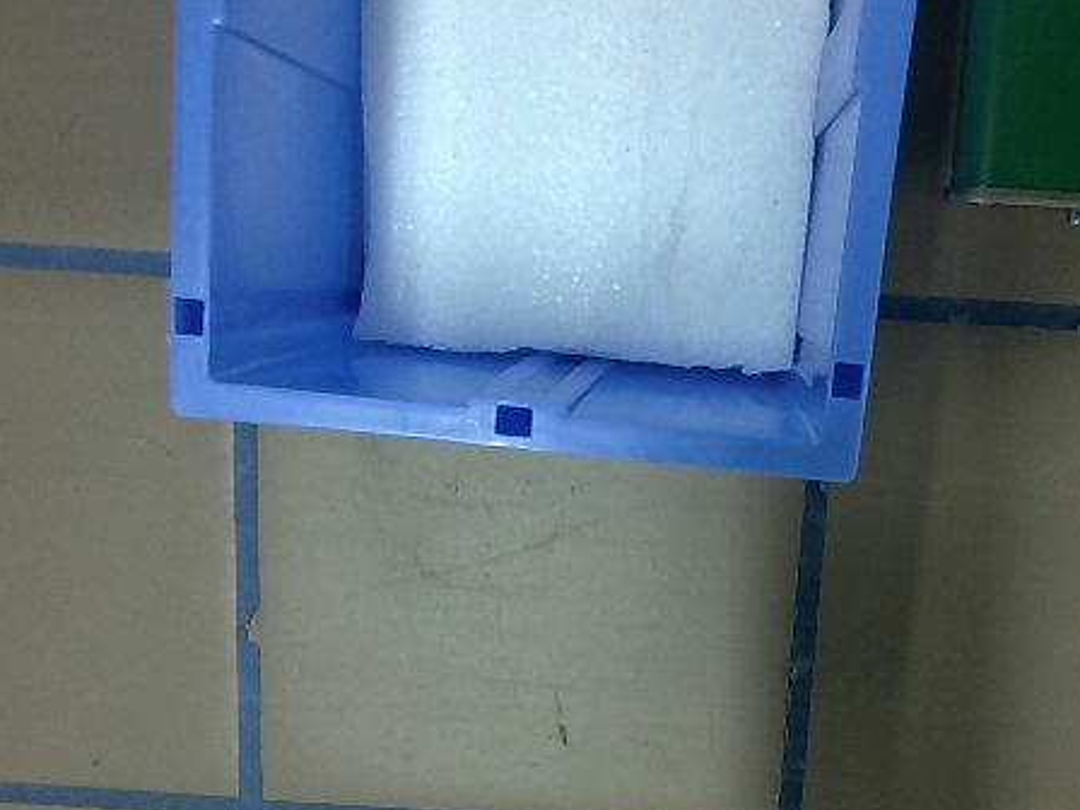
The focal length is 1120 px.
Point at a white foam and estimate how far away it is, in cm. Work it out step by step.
Location: (594, 68)
Edge pixels: (364, 115), (811, 137)
Span in the image = sqrt((811 - 364)^2 + (137 - 115)^2) = 448 px
True span ≈ 16.3 cm
Distance = focal length * true span / span in the image = 1120 * 16.3 / 448 = 40.8 cm
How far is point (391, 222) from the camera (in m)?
0.41
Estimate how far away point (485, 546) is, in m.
0.47
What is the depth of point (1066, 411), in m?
0.46
